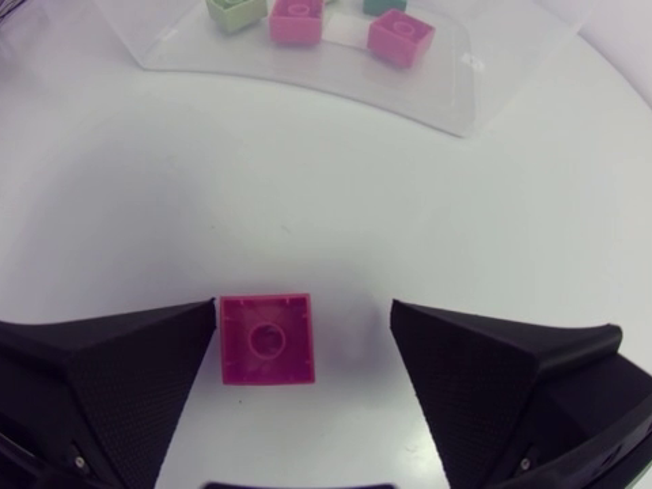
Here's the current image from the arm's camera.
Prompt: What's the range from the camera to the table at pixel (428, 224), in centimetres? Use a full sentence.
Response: From the viewpoint of this photo, the table at pixel (428, 224) is 13.8cm away.

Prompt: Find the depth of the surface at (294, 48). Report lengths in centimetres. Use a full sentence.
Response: By my estimate, the surface at (294, 48) is 13.6cm from the camera.

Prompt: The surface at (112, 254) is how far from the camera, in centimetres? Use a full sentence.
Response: The distance between the lens and the surface at (112, 254) is 12.6cm.

